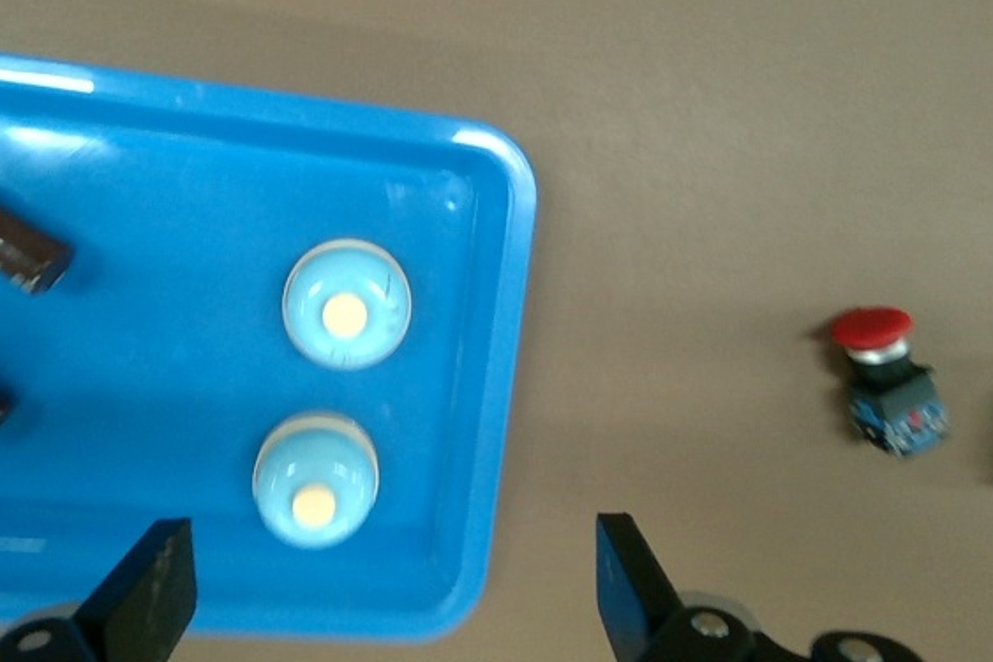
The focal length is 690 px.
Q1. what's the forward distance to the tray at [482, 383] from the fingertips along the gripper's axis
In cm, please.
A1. 17.7 cm

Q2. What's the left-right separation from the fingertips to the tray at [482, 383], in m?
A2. right by 0.034 m

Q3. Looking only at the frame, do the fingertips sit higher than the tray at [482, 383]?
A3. no

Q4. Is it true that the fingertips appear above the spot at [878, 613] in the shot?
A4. yes

